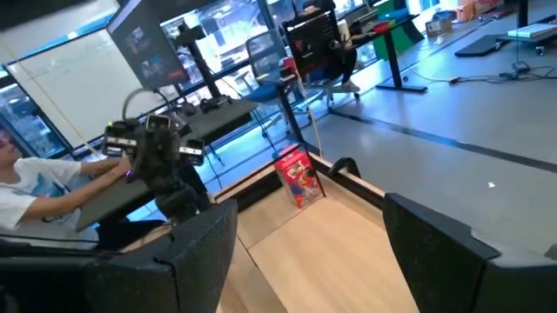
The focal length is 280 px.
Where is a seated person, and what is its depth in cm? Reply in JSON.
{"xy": [21, 196], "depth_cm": 97.0}
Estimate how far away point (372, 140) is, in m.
2.681
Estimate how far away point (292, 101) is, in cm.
350.1
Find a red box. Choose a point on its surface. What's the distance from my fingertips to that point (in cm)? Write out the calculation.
Where the fingertips would meet: pixel (311, 205), depth ≈ 10.9 cm
Red box: pixel (299, 177), depth ≈ 67.6 cm
Forward = object depth - fingertip depth = 67.6 - 10.9 = 56.7 cm
Right of the fingertips ≈ 2.6 cm
Down from the fingertips ≈ 2.9 cm
Straight-line distance = sqrt(forward^2 + right^2 + down^2) = sqrt(56.7^2 + 2.6^2 + 2.9^2) = 56.8 cm
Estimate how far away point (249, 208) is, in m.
0.781
